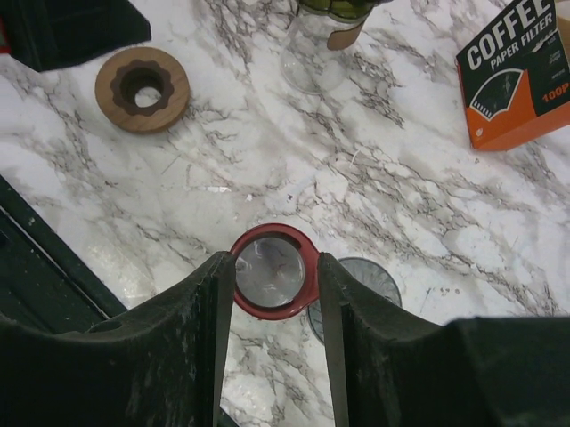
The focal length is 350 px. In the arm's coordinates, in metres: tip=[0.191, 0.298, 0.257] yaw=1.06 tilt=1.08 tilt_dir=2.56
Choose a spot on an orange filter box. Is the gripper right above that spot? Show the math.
Orange filter box: pixel (513, 68)
Going straight down, the gripper lands at: (263, 273)
Gap right in the picture ≈ 0.272 m
Gap up in the picture ≈ 0.220 m
Picture right, in the arm's axes = (cos(yaw), sin(yaw)) = (cos(1.06), sin(1.06)) = (0.489, 0.872)
Picture up, in the arm's axes = (-sin(yaw), cos(yaw)) = (-0.872, 0.489)
Move = gap right · picture right + gap up · picture up = 0.272 · (0.489, 0.872) + 0.220 · (-0.872, 0.489) = (-0.059, 0.345) m
New position = tip + move = (0.191, 0.298) + (-0.059, 0.345) = (0.132, 0.643) m
Length of the move = √((-0.059)² + 0.345²) = 0.350 m
Lined up (within 0.02 m)? 0.350 ≥ 0.02, so no
